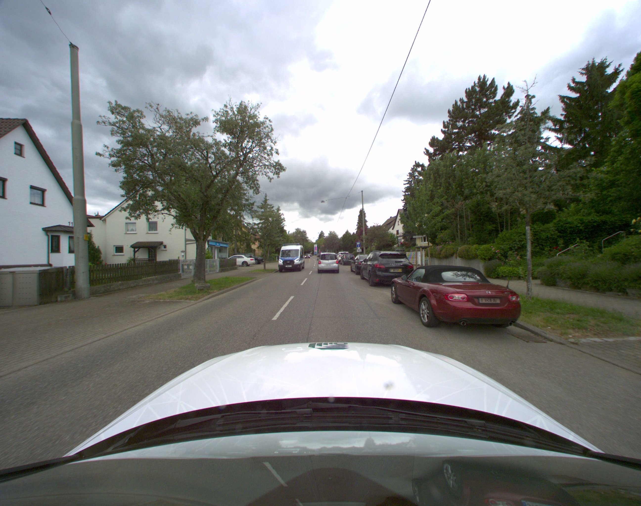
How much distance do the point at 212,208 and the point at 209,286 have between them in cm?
352

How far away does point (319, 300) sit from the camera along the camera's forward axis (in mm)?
7545

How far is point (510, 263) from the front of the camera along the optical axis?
1136 centimetres

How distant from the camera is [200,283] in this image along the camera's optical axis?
11.5m

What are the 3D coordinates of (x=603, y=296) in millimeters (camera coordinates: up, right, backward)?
(-1263, 7920, -6819)

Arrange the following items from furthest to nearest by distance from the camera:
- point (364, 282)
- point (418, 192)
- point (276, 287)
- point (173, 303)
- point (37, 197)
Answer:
point (37, 197), point (418, 192), point (364, 282), point (276, 287), point (173, 303)

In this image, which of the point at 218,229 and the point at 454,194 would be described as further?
the point at 454,194

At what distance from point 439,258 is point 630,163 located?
31.1 ft

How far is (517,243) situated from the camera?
12389 millimetres

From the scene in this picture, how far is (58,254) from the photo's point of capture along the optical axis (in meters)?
16.3

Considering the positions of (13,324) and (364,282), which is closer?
(13,324)

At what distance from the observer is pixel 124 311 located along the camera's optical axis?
690 centimetres

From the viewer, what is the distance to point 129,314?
6553 millimetres

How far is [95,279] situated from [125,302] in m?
2.88

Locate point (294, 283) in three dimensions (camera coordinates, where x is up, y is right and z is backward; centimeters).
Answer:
(-163, -157, -1233)

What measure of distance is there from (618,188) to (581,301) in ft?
25.0

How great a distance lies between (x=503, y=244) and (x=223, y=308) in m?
13.3

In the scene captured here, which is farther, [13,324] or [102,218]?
[102,218]

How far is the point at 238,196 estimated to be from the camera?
524 inches

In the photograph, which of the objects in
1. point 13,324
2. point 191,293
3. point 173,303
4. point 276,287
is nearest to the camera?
point 13,324

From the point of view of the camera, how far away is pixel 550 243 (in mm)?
12439

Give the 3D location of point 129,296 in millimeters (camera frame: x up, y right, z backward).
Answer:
(-1697, -7534, -9248)

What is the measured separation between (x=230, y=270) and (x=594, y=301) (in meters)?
22.4
